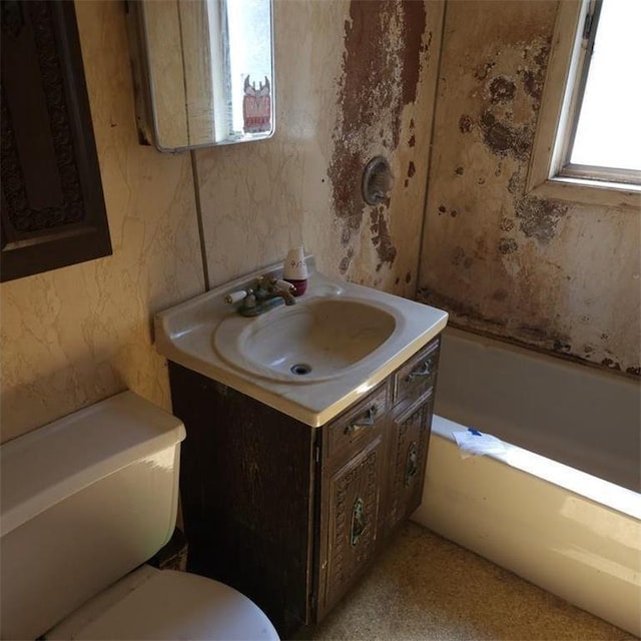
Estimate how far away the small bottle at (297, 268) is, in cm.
150.4
